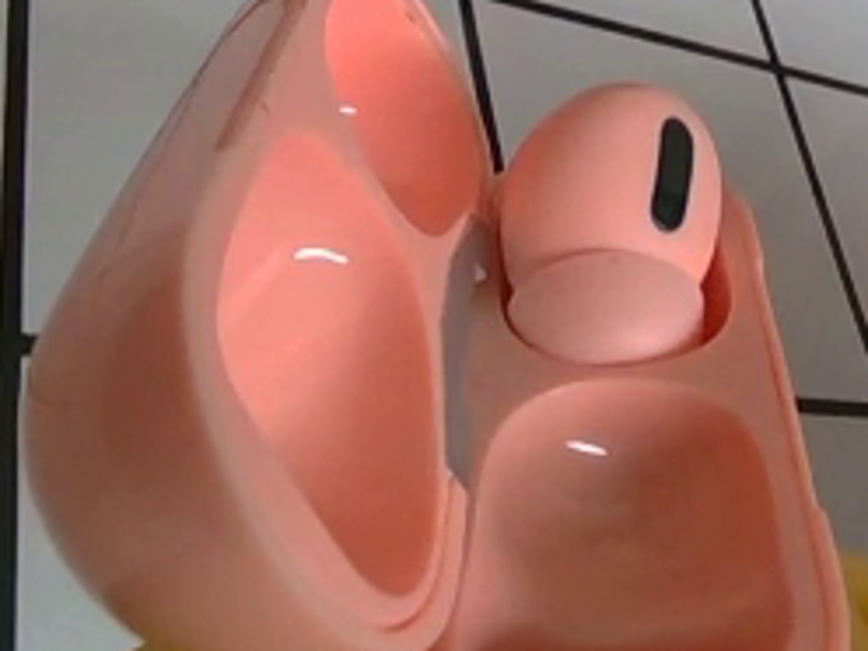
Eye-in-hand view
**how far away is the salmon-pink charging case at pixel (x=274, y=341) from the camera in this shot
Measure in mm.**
68 mm

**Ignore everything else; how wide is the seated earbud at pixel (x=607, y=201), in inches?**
0.6 in

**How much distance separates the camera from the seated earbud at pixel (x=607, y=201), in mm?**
87 mm

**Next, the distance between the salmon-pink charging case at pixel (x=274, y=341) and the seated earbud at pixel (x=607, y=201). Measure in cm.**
2.6 cm

